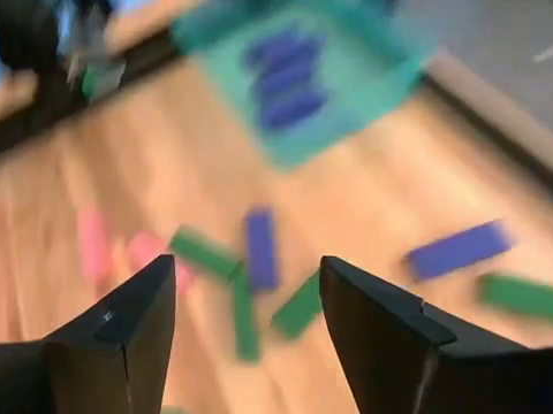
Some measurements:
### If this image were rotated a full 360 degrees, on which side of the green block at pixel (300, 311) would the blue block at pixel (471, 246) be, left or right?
Right

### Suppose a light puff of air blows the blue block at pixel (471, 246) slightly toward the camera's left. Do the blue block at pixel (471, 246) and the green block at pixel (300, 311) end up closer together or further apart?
Closer together

